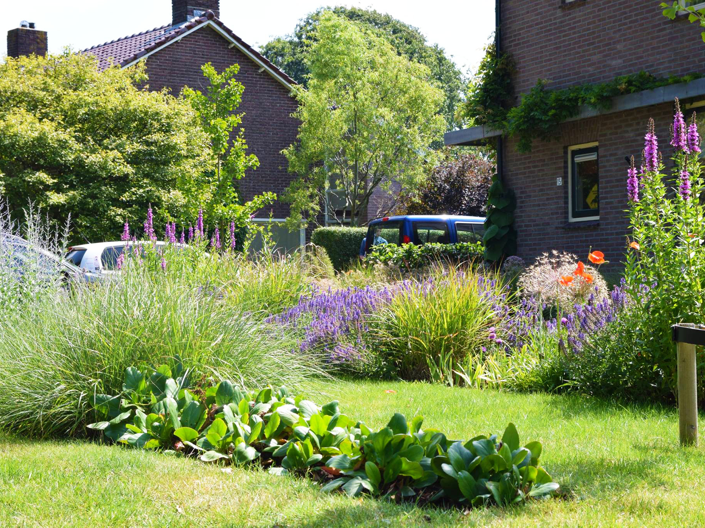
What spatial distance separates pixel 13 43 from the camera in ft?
84.2

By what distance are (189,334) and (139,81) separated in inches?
820

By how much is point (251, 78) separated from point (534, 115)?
16865 mm

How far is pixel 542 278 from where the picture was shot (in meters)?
9.82

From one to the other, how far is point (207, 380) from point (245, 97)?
23.0 meters

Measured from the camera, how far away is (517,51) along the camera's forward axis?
13.4 meters

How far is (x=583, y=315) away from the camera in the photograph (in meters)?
6.72

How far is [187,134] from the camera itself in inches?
761

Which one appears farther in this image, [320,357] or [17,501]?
[320,357]

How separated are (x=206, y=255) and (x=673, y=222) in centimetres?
592

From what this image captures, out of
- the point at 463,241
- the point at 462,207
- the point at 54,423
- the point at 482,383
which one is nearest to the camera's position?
the point at 54,423

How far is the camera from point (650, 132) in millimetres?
5627

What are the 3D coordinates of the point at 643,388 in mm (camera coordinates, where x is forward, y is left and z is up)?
(5749, -2255, -964)

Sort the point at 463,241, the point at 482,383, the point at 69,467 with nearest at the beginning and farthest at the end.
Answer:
the point at 69,467, the point at 482,383, the point at 463,241

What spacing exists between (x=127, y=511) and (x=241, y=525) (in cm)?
57

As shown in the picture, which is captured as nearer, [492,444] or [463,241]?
[492,444]

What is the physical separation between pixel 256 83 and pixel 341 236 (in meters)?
7.63

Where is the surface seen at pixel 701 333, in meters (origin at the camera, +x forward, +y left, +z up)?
(4.08, -1.92, -0.38)

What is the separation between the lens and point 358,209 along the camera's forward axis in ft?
89.2

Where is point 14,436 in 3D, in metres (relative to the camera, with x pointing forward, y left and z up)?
(4.92, 2.25, -1.14)

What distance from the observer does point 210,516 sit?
3.24 meters

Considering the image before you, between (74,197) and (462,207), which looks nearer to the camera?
(74,197)

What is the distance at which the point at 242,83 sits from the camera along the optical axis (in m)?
26.9
